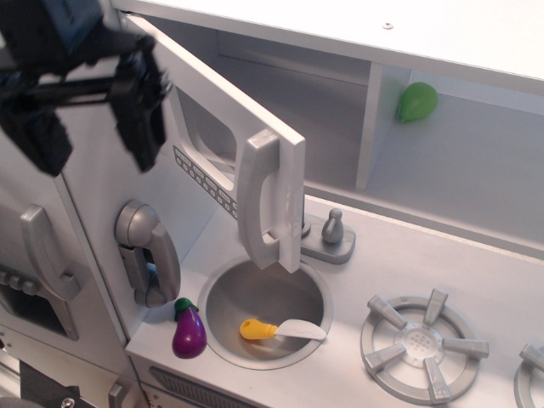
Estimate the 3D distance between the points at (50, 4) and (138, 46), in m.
0.04
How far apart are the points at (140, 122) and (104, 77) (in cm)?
3.0
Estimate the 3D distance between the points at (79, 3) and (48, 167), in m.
0.09
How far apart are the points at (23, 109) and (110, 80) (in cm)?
4.8
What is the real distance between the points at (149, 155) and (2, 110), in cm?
7.3
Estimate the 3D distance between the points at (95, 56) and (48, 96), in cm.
4.3
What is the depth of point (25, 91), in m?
0.26
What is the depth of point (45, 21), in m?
0.22
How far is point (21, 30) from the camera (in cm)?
22.2
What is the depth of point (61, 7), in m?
0.23
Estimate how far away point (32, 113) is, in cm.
26.7
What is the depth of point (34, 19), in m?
0.22
